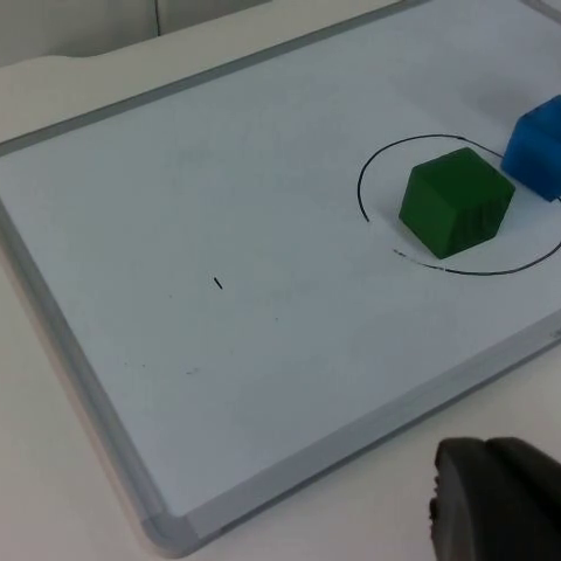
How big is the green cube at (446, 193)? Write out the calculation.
Actual size ≈ 7.5 cm
Edge pixels: (418, 165), (491, 237)
Size in the image = sqrt((491 - 418)^2 + (237 - 165)^2) = 103 px
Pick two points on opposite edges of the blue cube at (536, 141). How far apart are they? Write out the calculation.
Actual size ≈ 6.3 cm
Edge pixels: (536, 106), (536, 193)
Size in the image = 193 - 106 = 87 px
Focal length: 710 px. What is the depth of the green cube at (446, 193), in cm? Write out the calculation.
Distance = focal length * actual size / size in the image = 710 * 7.5 / 103 = 51.7 cm
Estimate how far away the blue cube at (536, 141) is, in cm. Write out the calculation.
Distance = focal length * actual size / size in the image = 710 * 6.3 / 87 = 51.4 cm
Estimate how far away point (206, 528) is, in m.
0.39
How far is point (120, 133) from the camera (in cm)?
62.6
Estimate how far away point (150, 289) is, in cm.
50.8
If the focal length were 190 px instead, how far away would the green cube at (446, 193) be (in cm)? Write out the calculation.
Distance = focal length * actual size / size in the image = 190 * 7.5 / 103 = 13.8 cm
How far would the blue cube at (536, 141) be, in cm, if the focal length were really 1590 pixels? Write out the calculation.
Distance = focal length * actual size / size in the image = 1590 * 6.3 / 87 = 115.1 cm
